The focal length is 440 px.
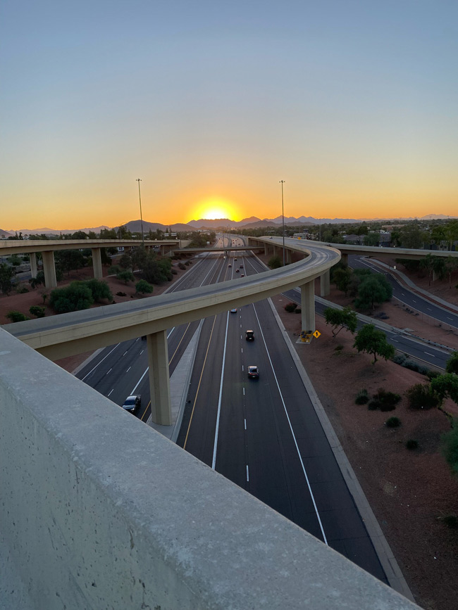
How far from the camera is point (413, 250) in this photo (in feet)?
217

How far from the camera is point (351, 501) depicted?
17.0 metres

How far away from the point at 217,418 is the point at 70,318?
972cm

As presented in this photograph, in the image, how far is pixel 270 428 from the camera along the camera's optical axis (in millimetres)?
22844

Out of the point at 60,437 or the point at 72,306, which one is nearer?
the point at 60,437

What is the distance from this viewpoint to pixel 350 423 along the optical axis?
917 inches

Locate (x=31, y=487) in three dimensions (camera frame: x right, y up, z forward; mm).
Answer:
(-1441, -1336, 3213)

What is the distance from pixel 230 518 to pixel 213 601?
41cm

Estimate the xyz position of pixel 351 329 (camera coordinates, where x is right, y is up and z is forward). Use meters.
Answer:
(10.39, -2.10, 37.47)

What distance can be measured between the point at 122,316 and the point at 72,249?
61.1 metres

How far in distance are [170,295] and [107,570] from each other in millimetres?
23233

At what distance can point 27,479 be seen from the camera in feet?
10.7

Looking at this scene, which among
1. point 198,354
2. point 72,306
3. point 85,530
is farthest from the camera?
point 72,306

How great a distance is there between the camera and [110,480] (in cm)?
225

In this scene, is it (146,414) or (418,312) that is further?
(418,312)

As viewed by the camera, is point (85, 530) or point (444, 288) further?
point (444, 288)

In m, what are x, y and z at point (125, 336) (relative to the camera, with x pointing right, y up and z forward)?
(-4.98, -1.52, 21.12)

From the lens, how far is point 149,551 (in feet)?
6.13

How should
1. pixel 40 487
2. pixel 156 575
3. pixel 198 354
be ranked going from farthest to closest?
pixel 198 354
pixel 40 487
pixel 156 575

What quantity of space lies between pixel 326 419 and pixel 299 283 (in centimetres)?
1833

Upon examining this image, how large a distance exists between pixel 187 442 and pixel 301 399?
26.5 feet

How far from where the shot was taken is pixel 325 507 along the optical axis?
54.6ft

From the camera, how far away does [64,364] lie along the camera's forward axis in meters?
35.1
